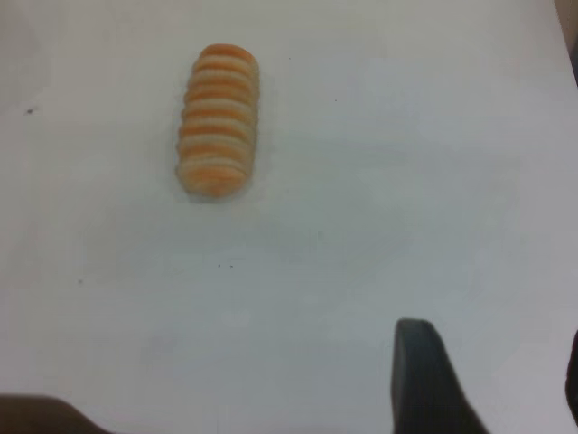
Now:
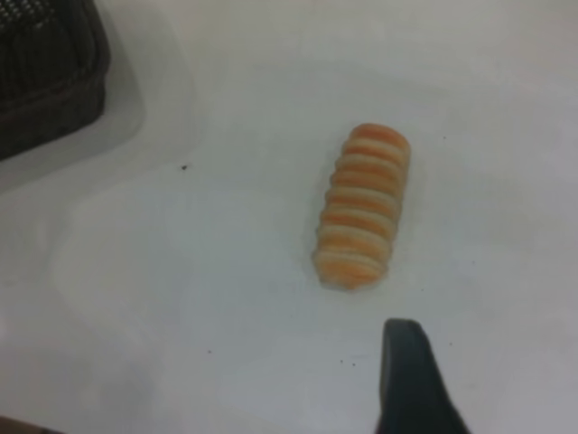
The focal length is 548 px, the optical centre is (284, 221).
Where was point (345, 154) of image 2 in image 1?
[195, 72]
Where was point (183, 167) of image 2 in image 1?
[29, 111]
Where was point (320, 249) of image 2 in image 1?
[181, 161]
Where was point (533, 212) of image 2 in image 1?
[375, 113]
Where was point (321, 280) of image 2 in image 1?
[189, 194]
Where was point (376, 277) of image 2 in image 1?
[240, 178]
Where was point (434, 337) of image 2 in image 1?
[303, 231]
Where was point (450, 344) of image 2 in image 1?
[318, 234]
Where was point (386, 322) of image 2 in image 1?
[258, 225]
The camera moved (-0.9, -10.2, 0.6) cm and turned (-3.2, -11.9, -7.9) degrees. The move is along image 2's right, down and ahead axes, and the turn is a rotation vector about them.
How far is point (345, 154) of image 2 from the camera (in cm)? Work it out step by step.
Match in image 1: (195, 72)
Lens distortion: small
With the camera's turn undone = (195, 72) rotated by (3.2, 11.9, 7.9) degrees = (332, 37)
Parallax in y = 37 - 154 = -117 px
Pixels from centre = 37 - 221 = -184 px
Depth = (focal length · move down - pixels from centre · move ahead) / parallax = (548 · (-10.2) - (-184) · 0.6) / (-117) = (-5589.6 - (-110.4)) / (-117) = -5479.2 / (-117) = 46.8 cm
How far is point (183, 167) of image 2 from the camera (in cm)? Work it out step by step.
Match in image 1: (29, 111)
Lens distortion: small
With the camera's turn undone = (29, 111) rotated by (3.2, 11.9, 7.9) degrees = (172, 63)
Parallax in y = 63 - 167 = -104 px
Pixels from centre = 63 - 221 = -158 px
Depth = (focal length · move down - pixels from centre · move ahead) / parallax = (548 · (-10.2) - (-158) · 0.6) / (-104) = (-5589.6 - (-94.8)) / (-104) = -5494.8 / (-104) = 52.8 cm
